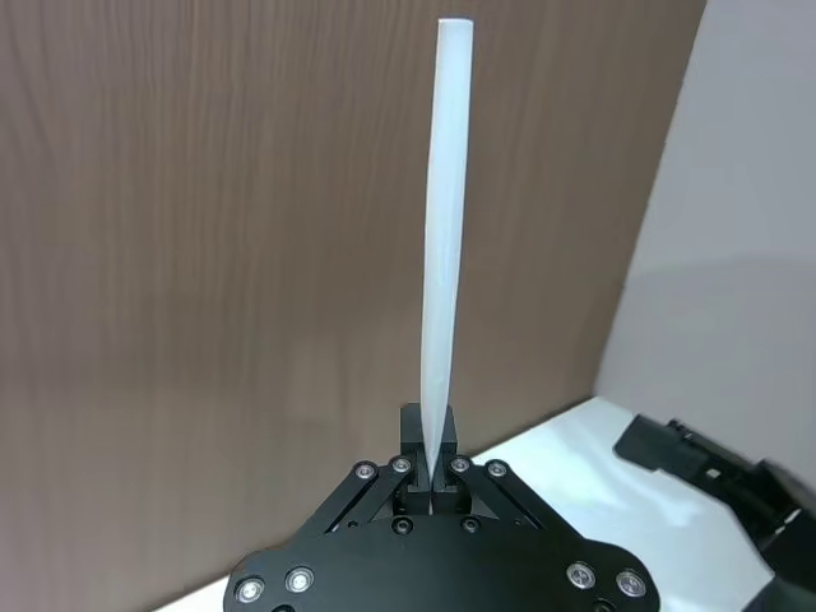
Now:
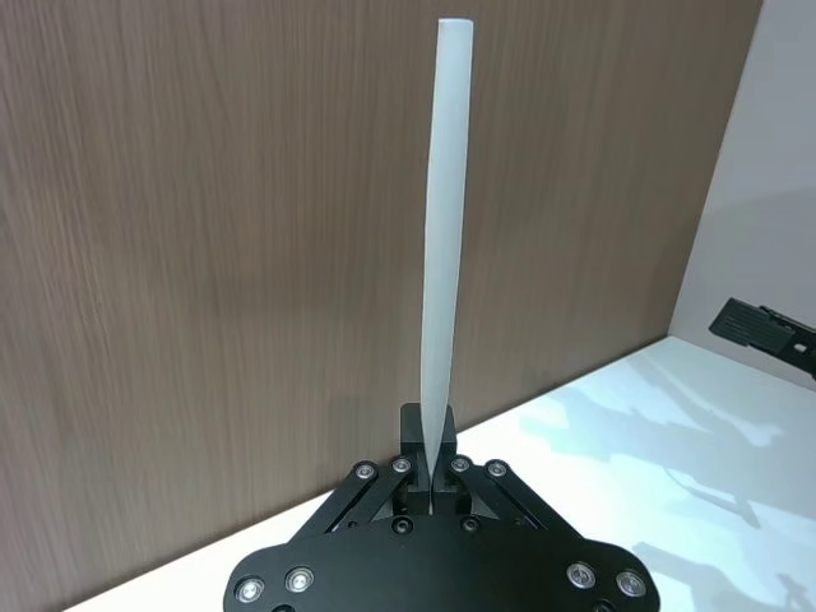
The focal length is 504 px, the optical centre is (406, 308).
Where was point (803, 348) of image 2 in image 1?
[717, 474]
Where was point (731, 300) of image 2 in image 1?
[638, 416]
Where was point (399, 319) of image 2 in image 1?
[289, 391]
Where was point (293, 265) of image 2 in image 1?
[149, 334]
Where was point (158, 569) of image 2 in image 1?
out of view
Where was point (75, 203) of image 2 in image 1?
out of view
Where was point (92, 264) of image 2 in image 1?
out of view
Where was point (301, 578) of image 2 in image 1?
on the gripper
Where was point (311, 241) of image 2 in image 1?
[174, 306]
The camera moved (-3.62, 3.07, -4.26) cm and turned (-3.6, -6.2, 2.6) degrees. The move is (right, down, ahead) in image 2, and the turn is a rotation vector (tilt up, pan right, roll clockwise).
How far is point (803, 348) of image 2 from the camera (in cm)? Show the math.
Same point in image 1: (717, 474)
Lens distortion: small
With the camera's turn undone = (717, 474) rotated by (3.6, 6.2, -2.6) degrees = (798, 435)
Parallax in y = 435 − 348 = 87 px
Pixels from centre = 435 − 308 = 127 px
Depth = (focal length × move down − pixels from centre × move ahead) / parallax = (504 × 3.07 − 127 × (-4.26)) / 87 = (1547.28 − (-541.02)) / 87 = 2088.3 / 87 = 24.0 cm
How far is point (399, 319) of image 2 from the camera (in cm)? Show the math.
Same point in image 1: (289, 391)
Lens distortion: small
With the camera's turn undone = (289, 391) rotated by (3.6, 6.2, -2.6) degrees = (349, 361)
Parallax in x = 349 − 399 = -50 px
Pixels from centre = 349 − 406 = -57 px
Depth = (focal length × move right − pixels from centre × move ahead) / parallax = (504 × (-3.62) − (-57) × (-4.26)) / (-50) = (-1824.48 − 242.82) / (-50) = -2067.3 / (-50) = 41.3 cm
